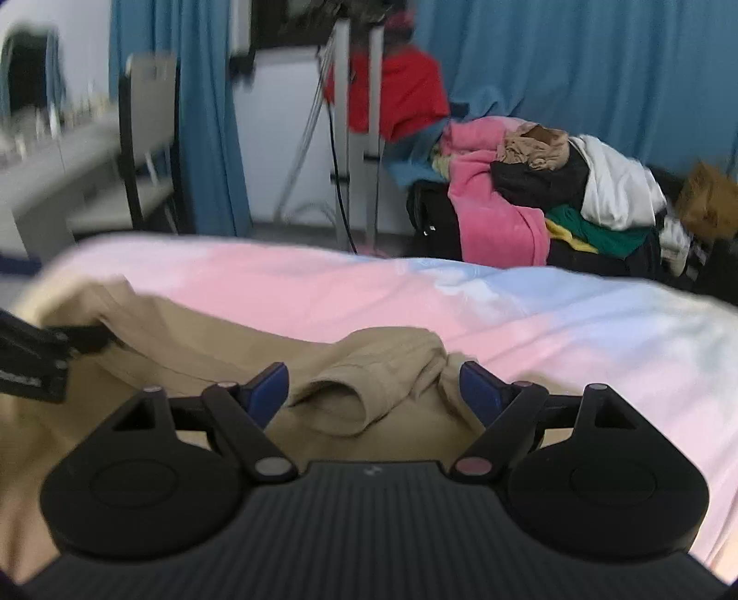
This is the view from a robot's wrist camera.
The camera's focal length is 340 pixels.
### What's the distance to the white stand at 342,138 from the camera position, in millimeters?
770 millimeters.

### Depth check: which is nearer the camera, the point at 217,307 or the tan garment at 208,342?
The tan garment at 208,342.

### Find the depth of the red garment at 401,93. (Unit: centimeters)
84.7 centimeters.

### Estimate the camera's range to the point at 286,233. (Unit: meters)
1.550 meters.

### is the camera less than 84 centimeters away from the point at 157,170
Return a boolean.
False

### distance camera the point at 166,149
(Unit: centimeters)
108.9 centimeters.

